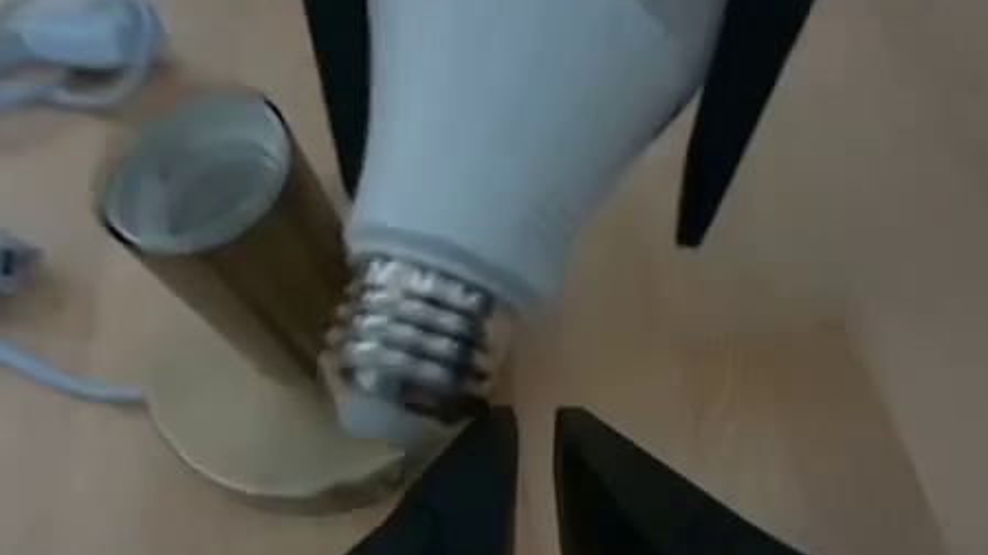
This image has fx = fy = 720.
[request] In the approach direction, what's the distance between the fingertips and the white frosted lightbulb at (513, 64) (millimetres)? A rough figure will do.
[reply] 5 millimeters
[request] Compute the x-y correction (gripper frame, no approach) needed to point the gripper at the white frosted lightbulb at (513, 64).
[A] 3 millimeters left, 54 millimeters up
[B] 3 millimeters left, 54 millimeters down
[reply] A
[request] sideways + vertical offset from gripper axis to the brass socket at (205, 197)
[A] 64 millimeters left, 28 millimeters down
[B] 64 millimeters left, 28 millimeters up
[C] 64 millimeters right, 28 millimeters up
[D] 64 millimeters right, 28 millimeters down
[reply] B
[request] how far is the brass socket at (205, 197) in front of gripper along the direction its pointing
[A] 50 millimeters
[B] 25 millimeters
[reply] A
